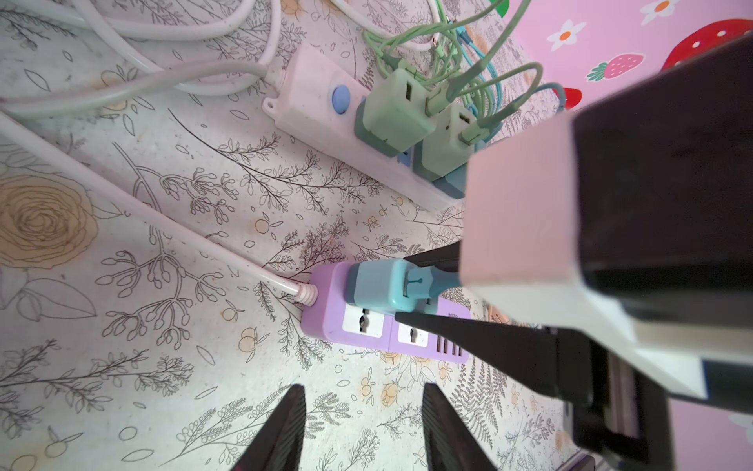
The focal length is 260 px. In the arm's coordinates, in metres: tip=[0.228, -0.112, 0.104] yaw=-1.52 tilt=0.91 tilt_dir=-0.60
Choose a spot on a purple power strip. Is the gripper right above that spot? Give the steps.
Purple power strip: at (322, 316)
Where the gripper would land: (278, 355)
Offset right in the image ≈ 0.017 m
Offset up in the image ≈ 0.022 m
Image right, in the arm's axes = (cos(yaw), sin(yaw)) = (cos(-1.52), sin(-1.52)) = (0.051, -0.999)
Image up, in the arm's axes = (-sin(yaw), cos(yaw)) = (0.999, 0.051)
Move = offset right × image right + offset up × image up = 0.017 × (0.051, -0.999) + 0.022 × (0.999, 0.051) = (0.023, -0.016) m
Goal = tip + move = (0.228, -0.112) + (0.023, -0.016) = (0.251, -0.128) m
Length of the move = √(0.023² + (-0.016)²) = 0.028 m
Lined up (within 0.02 m)? 0.028 ≥ 0.02, so no
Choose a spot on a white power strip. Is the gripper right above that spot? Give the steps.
White power strip: at (302, 112)
Where the gripper would land: (278, 355)
Offset right in the image ≈ -0.005 m (measured in the arm's xy plane; from this camera angle, the point appears right of the landing spot)
Offset up in the image ≈ 0.142 m
Image right, in the arm's axes = (cos(yaw), sin(yaw)) = (cos(-1.52), sin(-1.52)) = (0.051, -0.999)
Image up, in the arm's axes = (-sin(yaw), cos(yaw)) = (0.999, 0.051)
Move = offset right × image right + offset up × image up = -0.005 × (0.051, -0.999) + 0.142 × (0.999, 0.051) = (0.142, 0.012) m
Goal = tip + move = (0.228, -0.112) + (0.142, 0.012) = (0.370, -0.100) m
Length of the move = √(0.142² + 0.012²) = 0.143 m
Lined up (within 0.02 m)? 0.143 ≥ 0.02, so no
